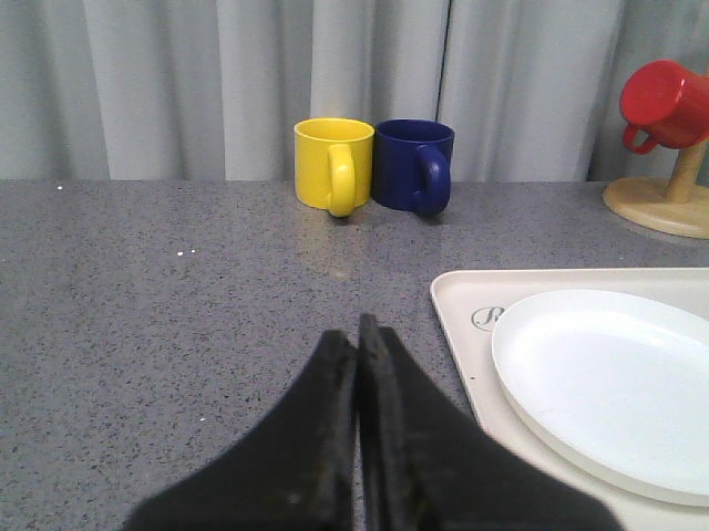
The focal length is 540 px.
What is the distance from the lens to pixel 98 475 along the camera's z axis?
0.952 ft

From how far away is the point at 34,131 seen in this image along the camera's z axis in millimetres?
641

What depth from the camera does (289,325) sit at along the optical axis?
410mm

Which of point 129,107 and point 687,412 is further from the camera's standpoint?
point 129,107

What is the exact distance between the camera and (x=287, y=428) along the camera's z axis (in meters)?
0.078

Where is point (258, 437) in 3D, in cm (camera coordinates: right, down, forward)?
(-1.3, 2.7, 7.6)

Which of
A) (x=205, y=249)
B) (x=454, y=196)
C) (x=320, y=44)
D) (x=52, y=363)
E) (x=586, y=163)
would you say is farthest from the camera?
(x=586, y=163)

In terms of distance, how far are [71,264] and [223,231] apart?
0.137 metres

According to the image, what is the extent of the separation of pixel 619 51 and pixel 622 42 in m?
0.010

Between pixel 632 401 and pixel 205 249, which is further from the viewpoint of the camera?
pixel 205 249

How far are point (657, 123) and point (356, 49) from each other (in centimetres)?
31.6

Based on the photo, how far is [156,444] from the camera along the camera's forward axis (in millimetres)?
310

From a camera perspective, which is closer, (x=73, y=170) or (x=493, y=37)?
(x=493, y=37)

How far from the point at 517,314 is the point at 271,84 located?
0.391 m

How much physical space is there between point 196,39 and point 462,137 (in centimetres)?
33.0

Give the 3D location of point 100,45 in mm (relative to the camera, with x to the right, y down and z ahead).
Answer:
(-273, -209, 586)

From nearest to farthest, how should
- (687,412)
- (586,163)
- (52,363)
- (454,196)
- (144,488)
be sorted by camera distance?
(144,488) < (687,412) < (52,363) < (454,196) < (586,163)

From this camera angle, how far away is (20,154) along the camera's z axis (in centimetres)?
64.7

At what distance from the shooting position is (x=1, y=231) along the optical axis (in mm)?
532

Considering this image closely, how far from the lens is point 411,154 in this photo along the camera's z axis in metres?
0.570

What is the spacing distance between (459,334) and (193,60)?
44.6 centimetres

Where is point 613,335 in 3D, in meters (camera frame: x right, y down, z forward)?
(0.193, 0.071, 0.410)

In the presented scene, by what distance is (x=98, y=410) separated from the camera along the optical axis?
330 mm
